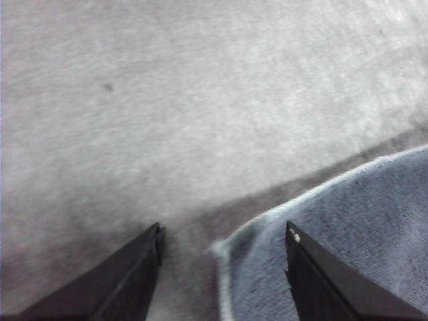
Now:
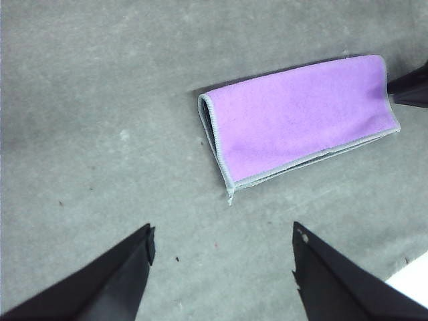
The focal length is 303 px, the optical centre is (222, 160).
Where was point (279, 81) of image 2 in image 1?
out of view
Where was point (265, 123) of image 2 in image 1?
out of view
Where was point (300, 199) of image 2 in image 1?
out of view
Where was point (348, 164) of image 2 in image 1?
out of view
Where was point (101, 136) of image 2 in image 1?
out of view
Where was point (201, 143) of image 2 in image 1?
out of view
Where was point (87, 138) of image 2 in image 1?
out of view
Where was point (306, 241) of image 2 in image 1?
on the gripper
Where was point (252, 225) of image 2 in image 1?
out of view
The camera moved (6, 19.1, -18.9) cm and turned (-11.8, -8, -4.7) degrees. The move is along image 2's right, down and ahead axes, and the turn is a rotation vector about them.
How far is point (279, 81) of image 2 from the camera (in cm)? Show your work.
In image 1: out of view, so can't triangulate
Depth by eye: about 35.2 cm
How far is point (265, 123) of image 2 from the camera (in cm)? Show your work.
In image 1: out of view, so can't triangulate
Depth by eye: about 34.7 cm
